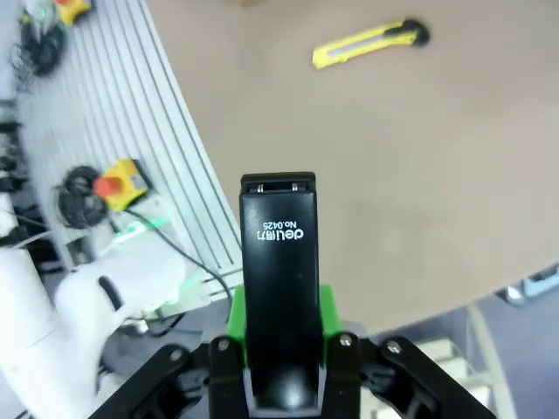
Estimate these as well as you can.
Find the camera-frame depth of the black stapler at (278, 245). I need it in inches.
Somewhere near 4 inches.
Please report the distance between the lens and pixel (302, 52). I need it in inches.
It's 14 inches away.
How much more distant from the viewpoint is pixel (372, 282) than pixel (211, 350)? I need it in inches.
About 12 inches.
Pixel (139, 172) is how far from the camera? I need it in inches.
Maybe 23 inches.
